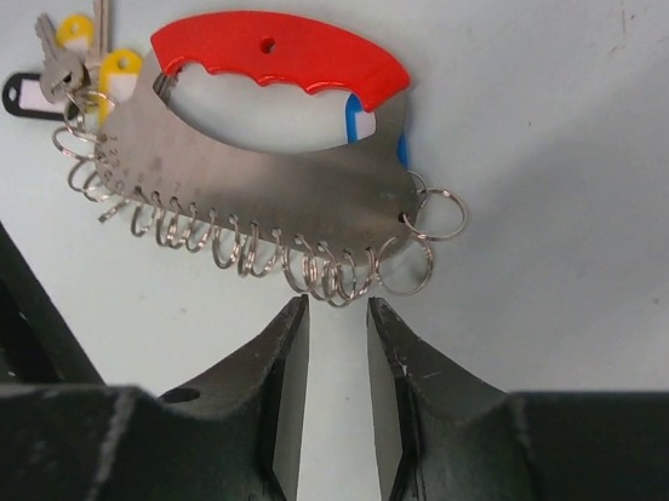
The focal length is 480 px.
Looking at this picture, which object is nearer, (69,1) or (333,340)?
(333,340)

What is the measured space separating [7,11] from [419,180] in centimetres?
23.6

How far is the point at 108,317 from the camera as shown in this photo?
225 millimetres

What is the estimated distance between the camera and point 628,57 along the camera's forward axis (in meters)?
0.161

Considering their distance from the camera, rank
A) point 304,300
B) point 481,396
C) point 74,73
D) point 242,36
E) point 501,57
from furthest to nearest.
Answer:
point 74,73
point 242,36
point 501,57
point 304,300
point 481,396

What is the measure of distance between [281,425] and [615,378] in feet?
0.428

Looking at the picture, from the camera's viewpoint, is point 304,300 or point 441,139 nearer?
point 304,300

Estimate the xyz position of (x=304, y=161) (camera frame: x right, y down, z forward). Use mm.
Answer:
(-12, -36, 192)

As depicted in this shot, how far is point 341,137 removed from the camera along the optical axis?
0.630 feet

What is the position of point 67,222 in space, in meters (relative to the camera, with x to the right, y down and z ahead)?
(-0.132, -0.014, 0.234)

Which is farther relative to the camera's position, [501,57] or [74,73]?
[74,73]

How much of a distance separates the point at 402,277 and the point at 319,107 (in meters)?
0.078

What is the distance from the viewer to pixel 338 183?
0.186 metres

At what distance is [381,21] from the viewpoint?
18.8 centimetres

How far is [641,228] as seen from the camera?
0.157 m

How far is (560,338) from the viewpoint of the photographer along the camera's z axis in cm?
16.4

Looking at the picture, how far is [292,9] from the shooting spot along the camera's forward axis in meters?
0.200

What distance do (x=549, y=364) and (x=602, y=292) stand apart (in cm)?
3.1

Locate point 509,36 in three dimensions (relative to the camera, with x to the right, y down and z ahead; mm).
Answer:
(65, -79, 174)

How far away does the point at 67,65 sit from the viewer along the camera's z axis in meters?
0.232

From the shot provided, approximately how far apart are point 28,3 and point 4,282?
0.148 m

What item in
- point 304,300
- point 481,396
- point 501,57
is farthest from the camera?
point 501,57

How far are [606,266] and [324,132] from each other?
0.116m
